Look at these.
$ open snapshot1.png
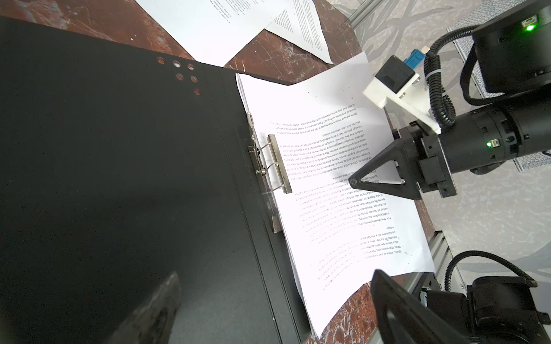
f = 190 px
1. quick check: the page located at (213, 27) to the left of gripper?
Yes
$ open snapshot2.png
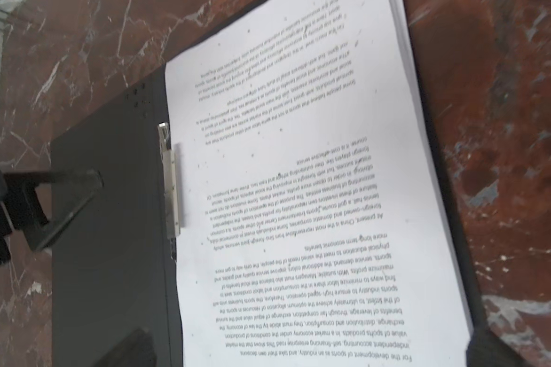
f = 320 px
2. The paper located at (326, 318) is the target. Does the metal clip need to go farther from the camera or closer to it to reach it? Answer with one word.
Closer
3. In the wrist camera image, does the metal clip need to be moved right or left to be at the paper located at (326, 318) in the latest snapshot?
Right
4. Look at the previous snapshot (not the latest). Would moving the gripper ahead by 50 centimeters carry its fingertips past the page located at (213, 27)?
Yes
